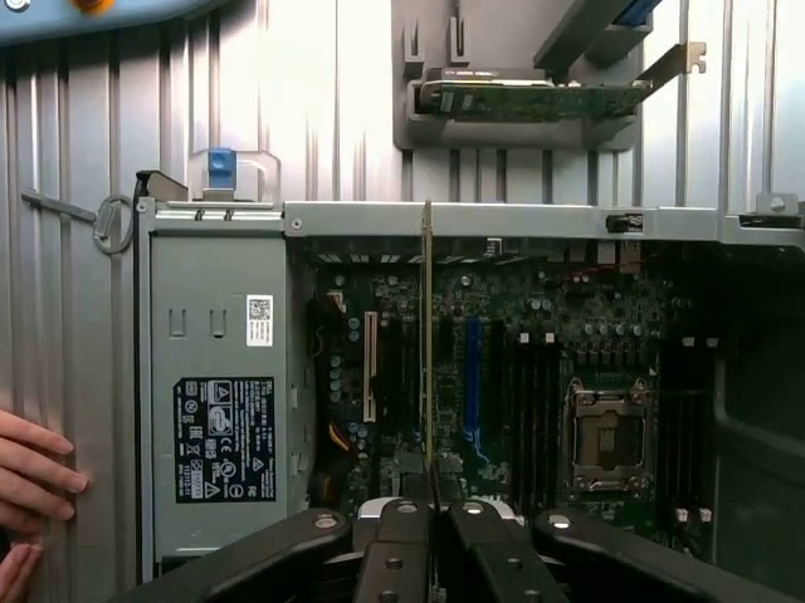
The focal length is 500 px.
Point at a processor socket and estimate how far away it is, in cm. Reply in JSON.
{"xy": [610, 432], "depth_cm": 40.7}
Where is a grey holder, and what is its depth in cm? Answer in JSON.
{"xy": [569, 38], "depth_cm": 35.5}
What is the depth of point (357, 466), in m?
0.399
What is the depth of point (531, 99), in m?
0.354
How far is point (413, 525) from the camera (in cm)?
9.9
